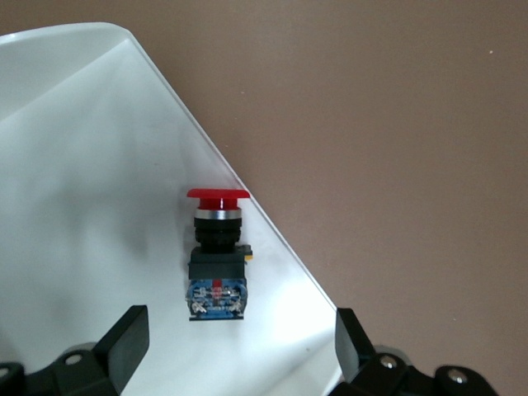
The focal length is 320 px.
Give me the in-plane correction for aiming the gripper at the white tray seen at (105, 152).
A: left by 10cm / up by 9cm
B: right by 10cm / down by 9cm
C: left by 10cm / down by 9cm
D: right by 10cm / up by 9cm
A
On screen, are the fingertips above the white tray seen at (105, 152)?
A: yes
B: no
B
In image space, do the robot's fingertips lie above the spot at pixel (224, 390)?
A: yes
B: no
A
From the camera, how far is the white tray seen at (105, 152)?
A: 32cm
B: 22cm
B
